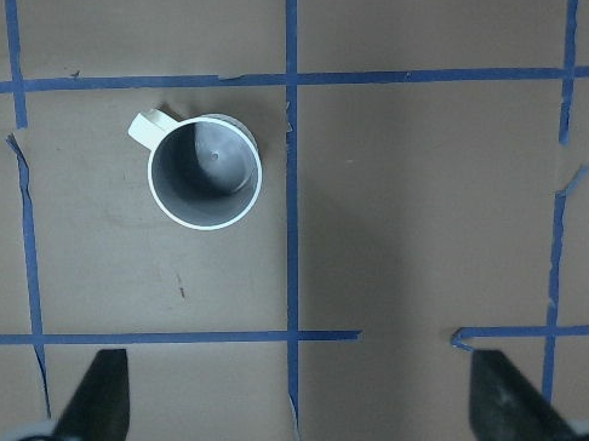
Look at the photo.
Give me the in-plane correction for aiming the gripper at the cup. In inches, please.
Left: 2.1 inches, up: 0.5 inches.

Could you estimate how far the cup is from the camera in inches?
19.3 inches.

